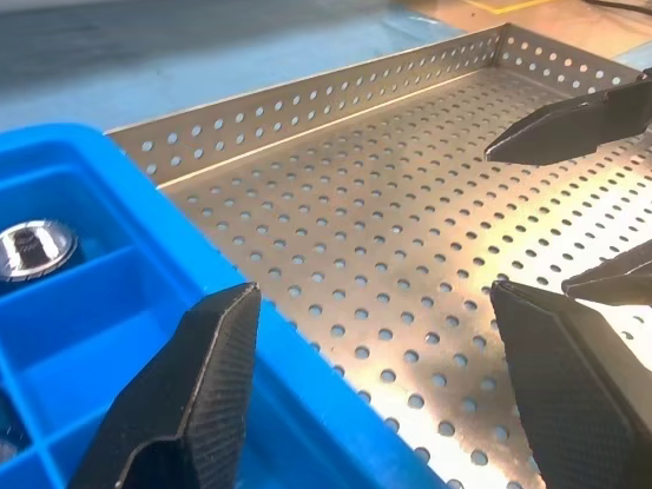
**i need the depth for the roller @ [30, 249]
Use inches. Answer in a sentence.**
The z-distance from the camera to the roller @ [30, 249] is 7.2 in.

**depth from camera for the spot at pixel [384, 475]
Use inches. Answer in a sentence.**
The distance between the lens and the spot at pixel [384, 475] is 4.0 in.

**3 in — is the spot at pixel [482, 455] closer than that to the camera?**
No.

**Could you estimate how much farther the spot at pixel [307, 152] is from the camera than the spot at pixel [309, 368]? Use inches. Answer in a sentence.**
The difference in camera distance, the spot at pixel [307, 152] minus the spot at pixel [309, 368], is 7.2 in.

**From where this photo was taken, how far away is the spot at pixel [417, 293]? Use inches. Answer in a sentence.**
Measured from the camera, the spot at pixel [417, 293] is 8.8 in away.

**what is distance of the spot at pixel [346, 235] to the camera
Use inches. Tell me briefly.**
The depth of the spot at pixel [346, 235] is 9.8 in.

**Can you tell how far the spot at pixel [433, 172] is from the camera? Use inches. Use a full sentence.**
The distance between the camera and the spot at pixel [433, 172] comes out to 11.8 in.

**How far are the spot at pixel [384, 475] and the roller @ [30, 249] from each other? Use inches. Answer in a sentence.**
Taking depth into account, the spot at pixel [384, 475] and the roller @ [30, 249] are 6.4 in apart.

